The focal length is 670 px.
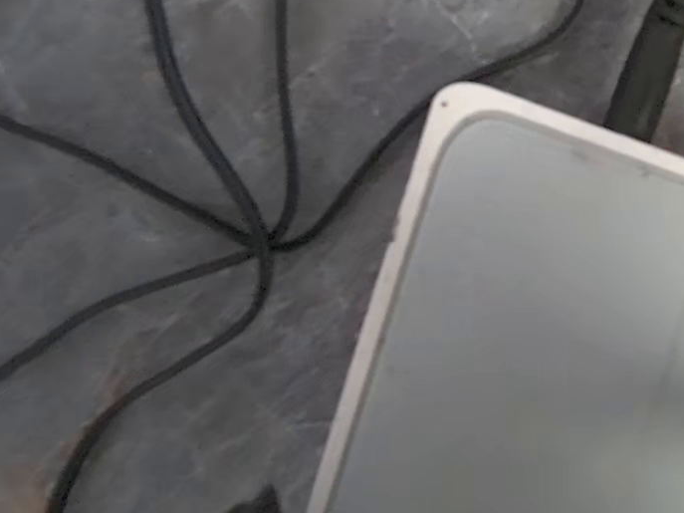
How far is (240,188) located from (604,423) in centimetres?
6.9

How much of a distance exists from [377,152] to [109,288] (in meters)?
0.049

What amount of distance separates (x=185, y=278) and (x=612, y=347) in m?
0.072

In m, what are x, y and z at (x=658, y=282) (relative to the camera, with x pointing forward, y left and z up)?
(0.088, -0.044, -0.004)

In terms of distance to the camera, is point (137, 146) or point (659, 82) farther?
point (137, 146)

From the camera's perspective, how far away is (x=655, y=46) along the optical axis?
100 millimetres

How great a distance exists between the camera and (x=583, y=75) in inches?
4.24

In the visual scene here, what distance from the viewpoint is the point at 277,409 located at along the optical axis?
0.419 feet

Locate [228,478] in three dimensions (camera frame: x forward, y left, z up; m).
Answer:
(0.131, 0.017, -0.034)

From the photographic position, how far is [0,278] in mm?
133

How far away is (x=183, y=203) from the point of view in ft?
0.408

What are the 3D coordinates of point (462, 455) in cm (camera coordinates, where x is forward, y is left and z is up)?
(9.8, -1.8, -2.6)

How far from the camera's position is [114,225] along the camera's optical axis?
128mm

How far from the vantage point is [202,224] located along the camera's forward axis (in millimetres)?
125

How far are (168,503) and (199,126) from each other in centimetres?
6.0

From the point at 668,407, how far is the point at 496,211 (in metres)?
0.036

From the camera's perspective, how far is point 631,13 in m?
0.104

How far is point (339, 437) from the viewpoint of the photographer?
0.101m

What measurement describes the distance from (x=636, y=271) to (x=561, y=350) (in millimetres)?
15
